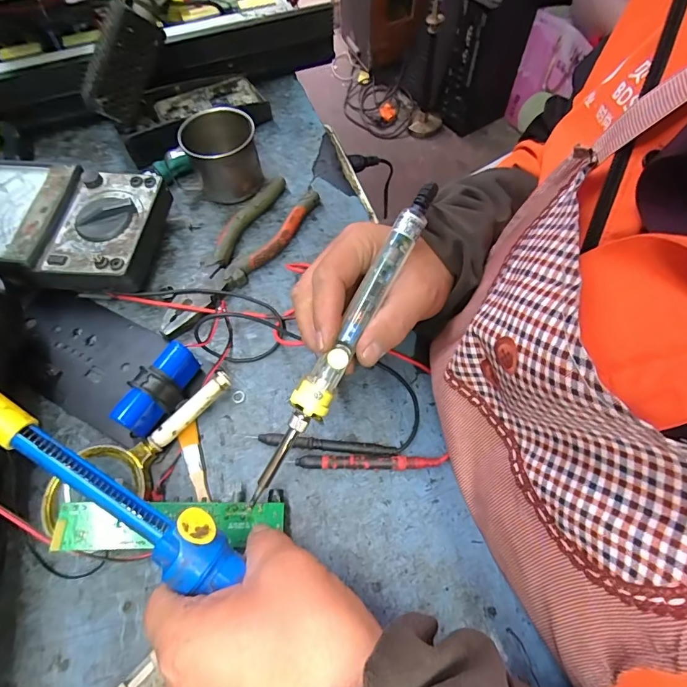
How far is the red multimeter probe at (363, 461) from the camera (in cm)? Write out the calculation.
Opposite edges: (295, 463), (447, 461)
True size across the line of sight ≈ 10.9 cm
Apparent size = √((447 − 295)² + (463 − 461)²) = 152 px
Focal length ≈ 420 px
Depth = focal length × true size ÷ apparent size = 420 × 10.9 ÷ 152 = 30.1 cm
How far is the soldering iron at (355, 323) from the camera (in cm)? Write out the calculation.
Opposite edges: (423, 187), (259, 498)
True size across the line of sight ≈ 22.5 cm
Apparent size = √((423 − 259)² + (498 − 187)²) = 352 px
Depth = focal length × true size ÷ apparent size = 420 × 22.5 ÷ 352 = 26.8 cm
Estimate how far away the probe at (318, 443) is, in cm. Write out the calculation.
Opposite edges: (256, 437), (398, 452)
True size across the line of sight ≈ 10.4 cm
Apparent size = √((398 − 256)² + (452 − 437)²) = 143 px
Depth = focal length × true size ÷ apparent size = 420 × 10.4 ÷ 143 = 30.5 cm
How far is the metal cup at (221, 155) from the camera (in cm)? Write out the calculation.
Opposite edges: (204, 110), (250, 198)
True size across the line of sight ≈ 9.6 cm
Apparent size = √((250 − 204)² + (198 − 110)²) = 99 px
Depth = focal length × true size ÷ apparent size = 420 × 9.6 ÷ 99 = 40.7 cm
